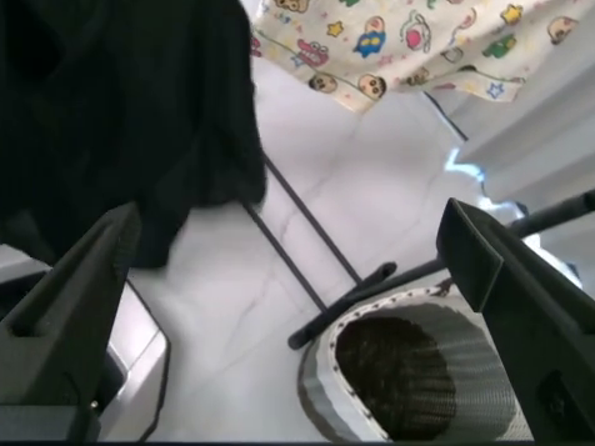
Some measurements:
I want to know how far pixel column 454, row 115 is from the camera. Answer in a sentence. The photo places pixel column 454, row 115 at a depth of 137.6 cm.
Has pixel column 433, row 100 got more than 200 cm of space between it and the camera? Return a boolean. false
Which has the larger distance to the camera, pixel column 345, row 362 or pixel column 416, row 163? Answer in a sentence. Checking pixel column 345, row 362 against pixel column 416, row 163, the farther from the camera turns out to be pixel column 416, row 163.
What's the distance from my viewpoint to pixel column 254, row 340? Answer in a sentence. Pixel column 254, row 340 appears at a camera distance of 103.4 cm.
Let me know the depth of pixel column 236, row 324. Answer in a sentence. The estimated depth of pixel column 236, row 324 from the camera is 103.3 cm.
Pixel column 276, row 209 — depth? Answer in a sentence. The distance from the camera to pixel column 276, row 209 is 117.2 cm.
